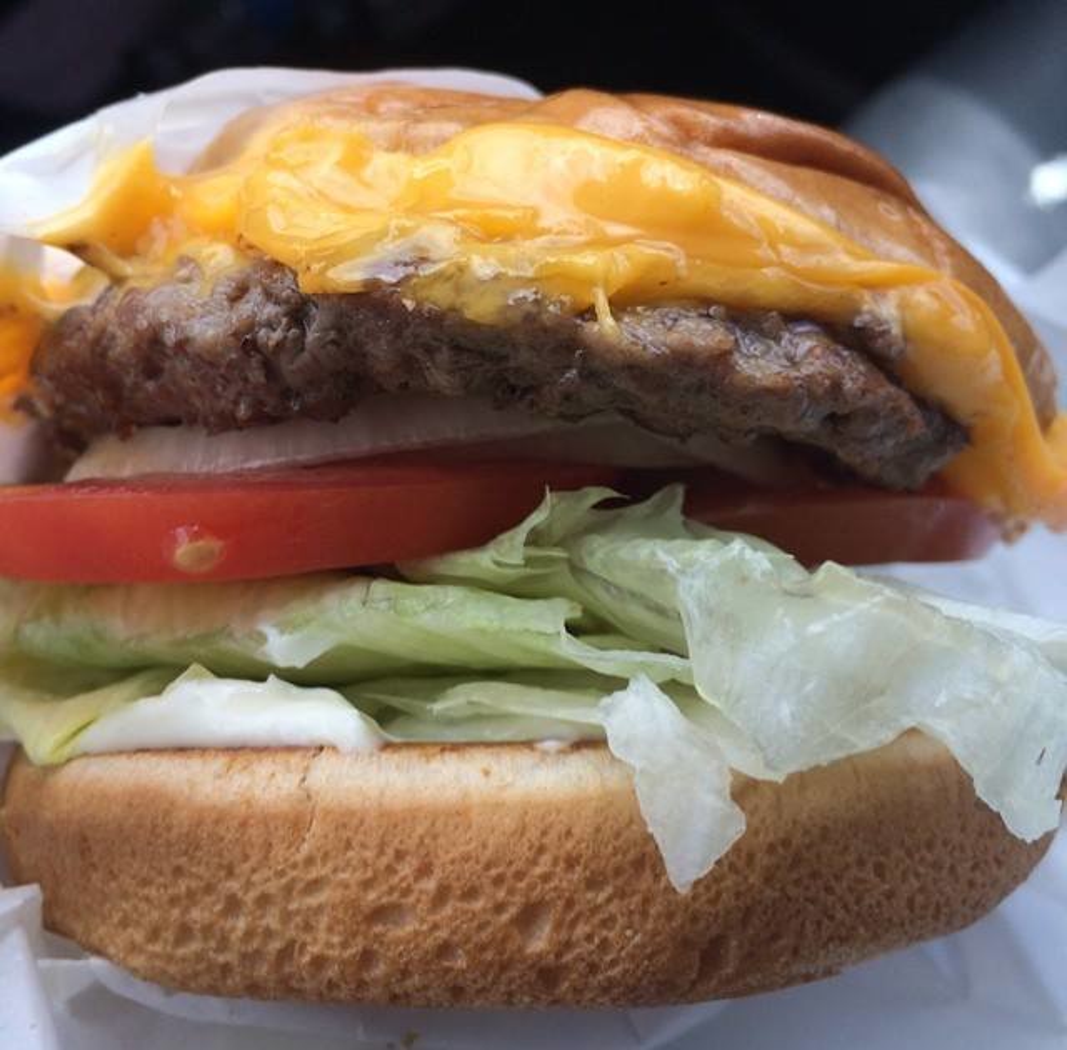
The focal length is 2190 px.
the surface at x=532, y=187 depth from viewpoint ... 20.2 cm
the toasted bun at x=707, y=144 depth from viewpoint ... 21.9 cm
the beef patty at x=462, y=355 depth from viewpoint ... 20.6 cm
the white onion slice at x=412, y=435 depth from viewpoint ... 22.0 cm
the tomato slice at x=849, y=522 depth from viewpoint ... 23.9 cm
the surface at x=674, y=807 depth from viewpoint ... 19.0 cm
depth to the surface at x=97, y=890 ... 21.4 cm
